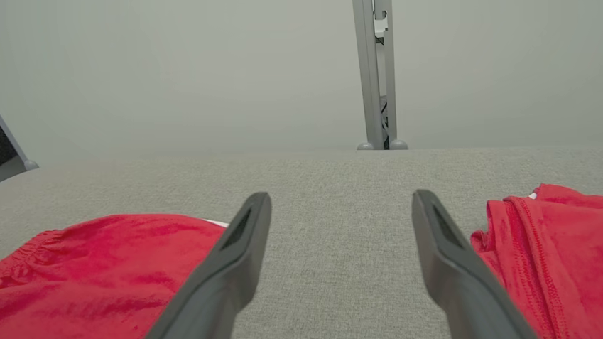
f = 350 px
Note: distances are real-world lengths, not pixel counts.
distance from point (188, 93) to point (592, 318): 0.742 m.
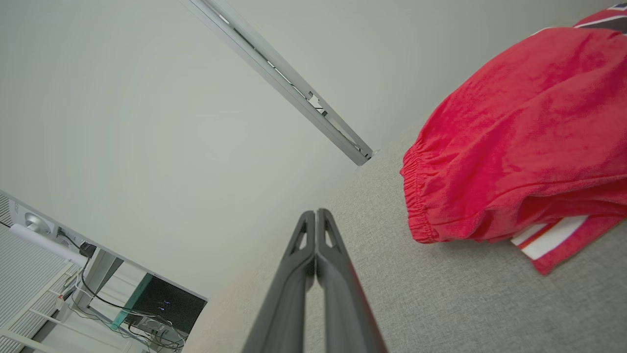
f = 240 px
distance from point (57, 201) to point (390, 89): 1.142 m.
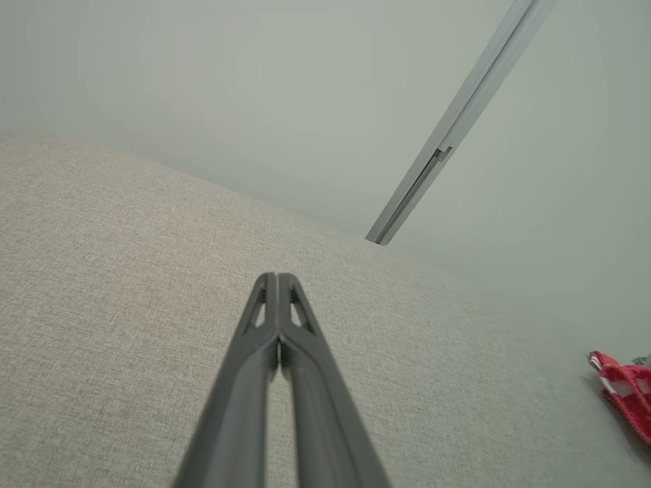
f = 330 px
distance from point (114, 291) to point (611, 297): 1.154 m.
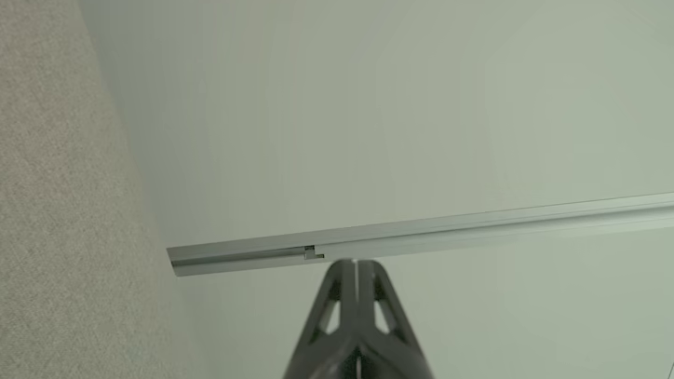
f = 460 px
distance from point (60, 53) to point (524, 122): 0.541 m.
